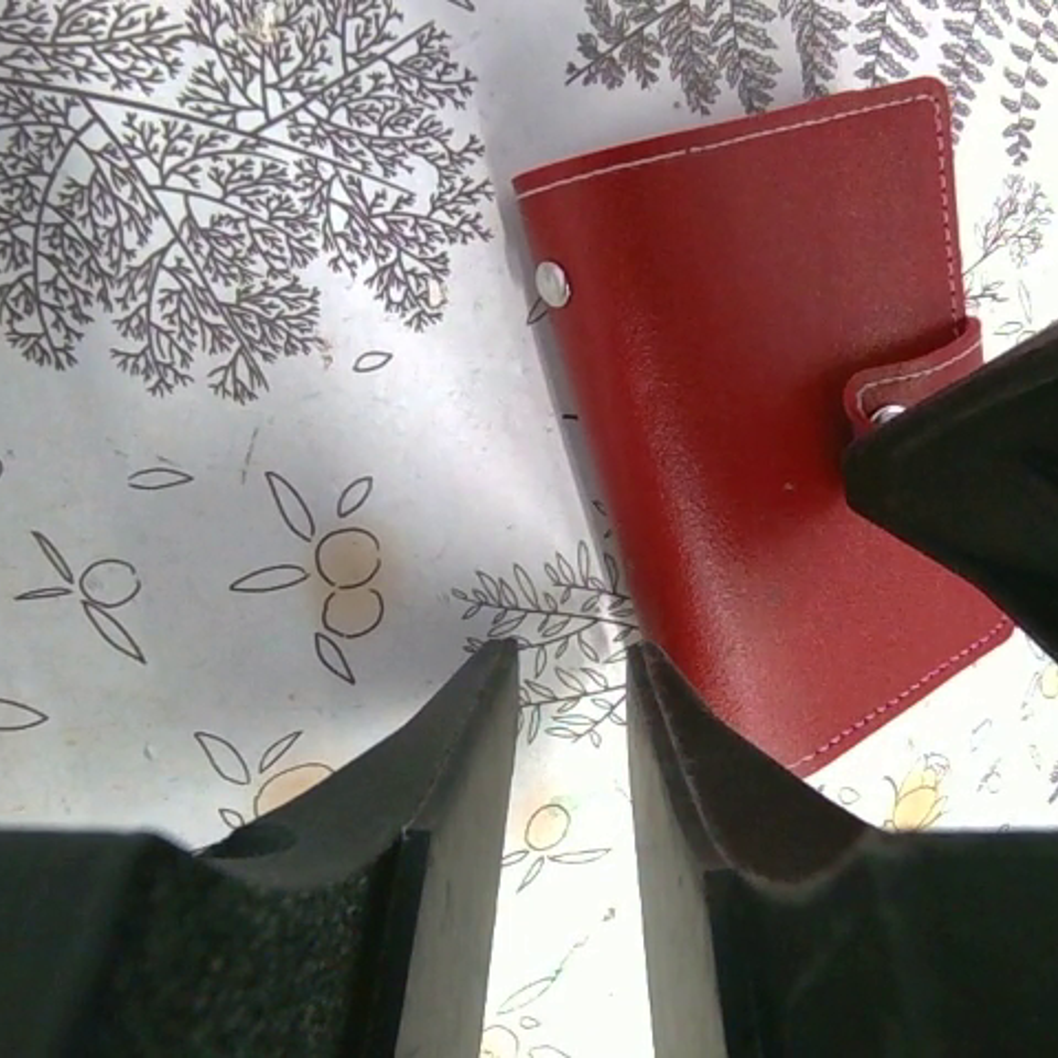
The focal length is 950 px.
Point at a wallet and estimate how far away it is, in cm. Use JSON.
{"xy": [741, 241], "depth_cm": 14.2}
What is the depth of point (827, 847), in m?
0.072
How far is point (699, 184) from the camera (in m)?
0.138
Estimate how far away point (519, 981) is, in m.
0.163
